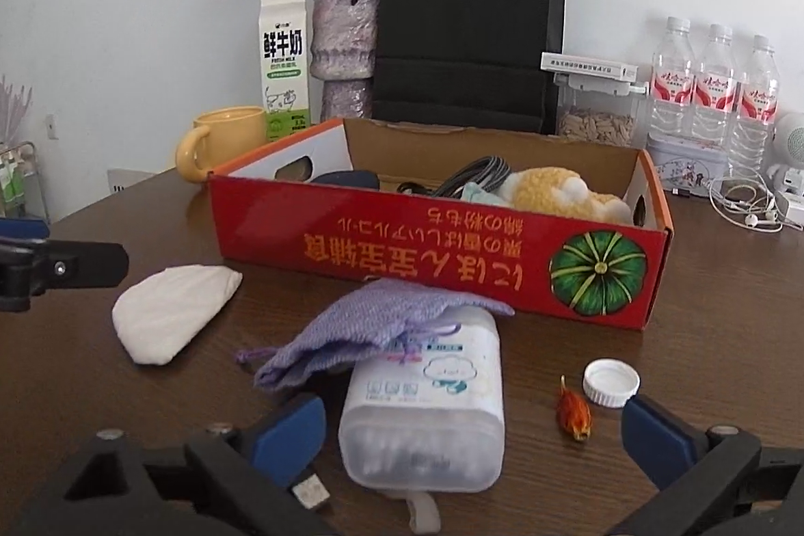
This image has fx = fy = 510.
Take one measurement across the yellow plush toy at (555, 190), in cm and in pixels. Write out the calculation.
Actual size ~ 9.3 cm
Endpoints: (503, 183), (623, 201)
Size in pixels = sqrt((623 - 503)**2 + (201 - 183)**2) = 121 px
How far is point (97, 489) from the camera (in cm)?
6.5
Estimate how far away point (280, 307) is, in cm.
31.8
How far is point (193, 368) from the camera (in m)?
0.26
